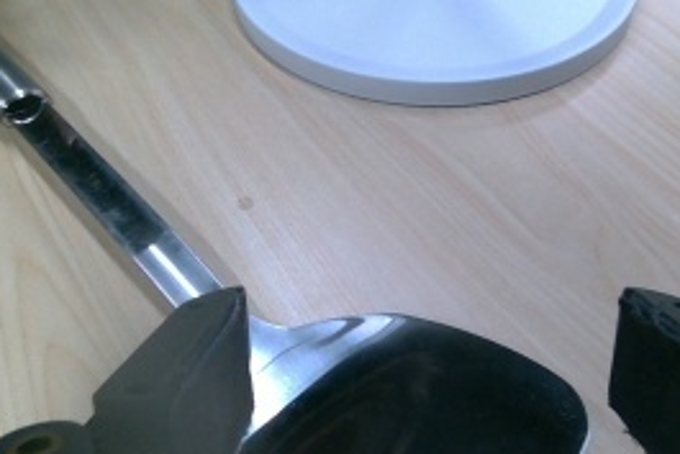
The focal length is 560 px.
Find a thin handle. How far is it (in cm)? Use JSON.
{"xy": [8, 91], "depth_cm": 23.2}
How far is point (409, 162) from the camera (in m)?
0.224
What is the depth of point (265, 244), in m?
0.203
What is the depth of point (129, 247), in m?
0.194
